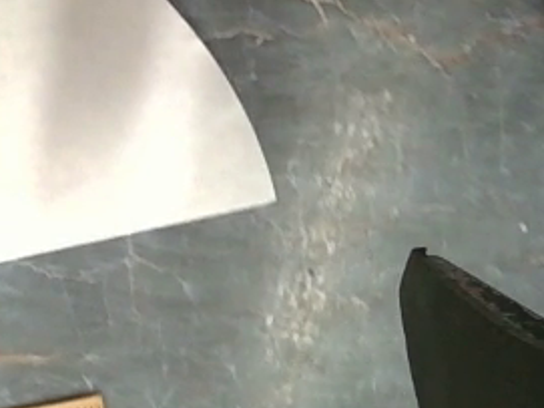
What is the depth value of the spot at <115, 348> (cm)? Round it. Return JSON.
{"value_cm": 24}
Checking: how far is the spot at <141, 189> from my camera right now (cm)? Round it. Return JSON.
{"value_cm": 22}
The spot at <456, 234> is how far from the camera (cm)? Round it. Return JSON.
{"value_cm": 24}
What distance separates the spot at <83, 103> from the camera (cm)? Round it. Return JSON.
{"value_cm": 21}
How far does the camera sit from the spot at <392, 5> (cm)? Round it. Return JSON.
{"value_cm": 21}
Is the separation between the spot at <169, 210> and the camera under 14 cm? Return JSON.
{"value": false}
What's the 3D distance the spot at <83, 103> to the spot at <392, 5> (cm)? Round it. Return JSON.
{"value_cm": 8}
